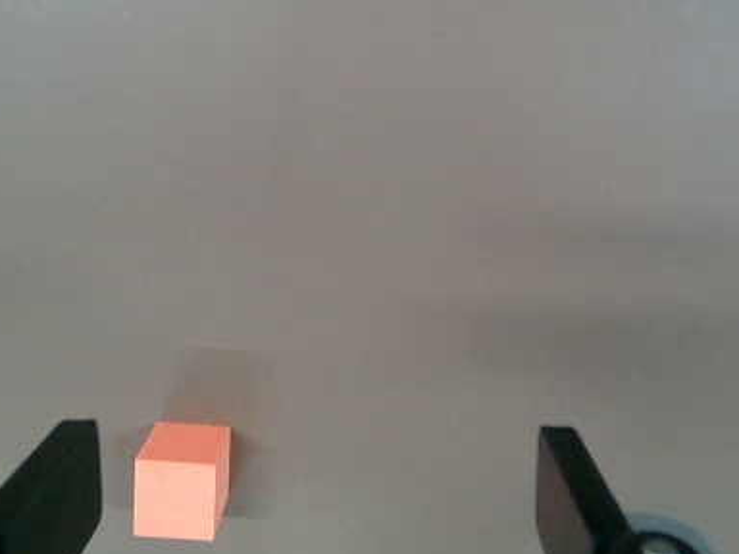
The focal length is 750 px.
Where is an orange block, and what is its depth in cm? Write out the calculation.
Position in the image: (183, 458)
Edge pixels: (178, 537), (184, 423)
Apparent span = sqrt((184 - 178)**2 + (537 - 423)**2) = 114 px
True span ~ 8.2 cm
Distance = focal length * true span / apparent span = 750 * 8.2 / 114 = 53.9 cm
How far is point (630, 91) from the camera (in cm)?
56.0
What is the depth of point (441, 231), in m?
0.58
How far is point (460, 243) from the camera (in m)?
0.58
